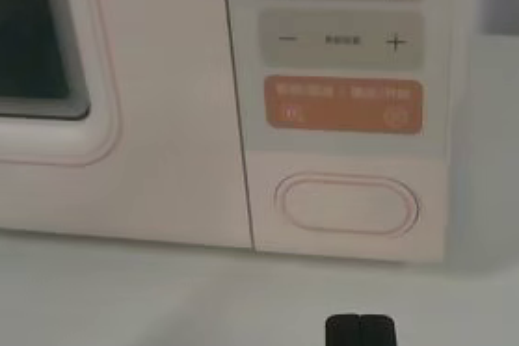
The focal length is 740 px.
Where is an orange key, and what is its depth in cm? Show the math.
Position in the image: (346, 106)
Endpoints: (264, 102), (422, 107)
Size in pixels = √((422 − 264)² + (107 − 102)²) = 158 px
Physical size ≈ 5.9 cm
Depth = focal length × physical size ÷ size in pixels = 740 × 5.9 ÷ 158 = 27.6 cm
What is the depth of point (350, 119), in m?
0.28
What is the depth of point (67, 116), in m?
0.30
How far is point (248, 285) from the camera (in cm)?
31.6
